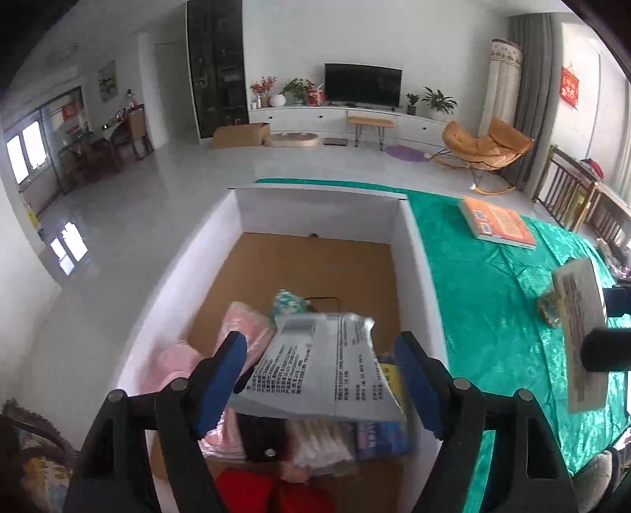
Depth to the spot at (x=374, y=149), please. (Unit: centimetres)
233 cm.
I'd like the distance from the camera to the spot at (x=237, y=359). (Unit: centimetres)
10 cm.
I want the one farther from the camera, the spot at (x=492, y=107) or the spot at (x=492, y=161).
The spot at (x=492, y=107).
